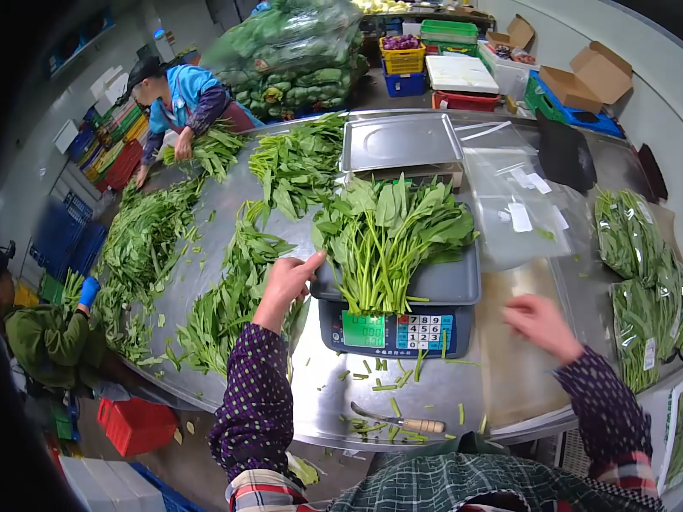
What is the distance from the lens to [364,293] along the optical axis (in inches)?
17.64

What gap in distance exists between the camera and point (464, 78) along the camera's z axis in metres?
1.350

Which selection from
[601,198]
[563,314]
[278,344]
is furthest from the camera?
[601,198]

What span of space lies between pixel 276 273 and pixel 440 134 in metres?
0.624

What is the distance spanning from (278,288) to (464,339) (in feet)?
1.264

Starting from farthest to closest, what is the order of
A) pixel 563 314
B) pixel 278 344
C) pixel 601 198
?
pixel 601 198 > pixel 563 314 > pixel 278 344

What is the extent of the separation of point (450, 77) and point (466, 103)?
225 millimetres

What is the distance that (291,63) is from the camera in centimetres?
171.6

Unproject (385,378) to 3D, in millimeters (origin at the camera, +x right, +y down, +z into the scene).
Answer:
(88, 271, 530)

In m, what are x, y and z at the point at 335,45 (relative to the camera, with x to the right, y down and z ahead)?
(-0.139, -1.720, 1.653)

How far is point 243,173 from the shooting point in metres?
1.075

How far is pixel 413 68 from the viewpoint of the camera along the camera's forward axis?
2.183 meters

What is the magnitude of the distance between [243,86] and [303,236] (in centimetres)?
222.8

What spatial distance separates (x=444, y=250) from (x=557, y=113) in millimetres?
1229

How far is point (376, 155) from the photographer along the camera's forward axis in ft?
2.316

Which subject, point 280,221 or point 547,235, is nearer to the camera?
point 547,235

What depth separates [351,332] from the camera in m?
0.547

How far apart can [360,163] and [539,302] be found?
568 millimetres

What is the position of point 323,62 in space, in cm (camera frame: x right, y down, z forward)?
(-23.6, -165.1, 180.7)

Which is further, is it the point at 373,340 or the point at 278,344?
the point at 373,340

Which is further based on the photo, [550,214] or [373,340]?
[550,214]

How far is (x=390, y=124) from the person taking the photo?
763mm

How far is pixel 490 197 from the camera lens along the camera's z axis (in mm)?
672
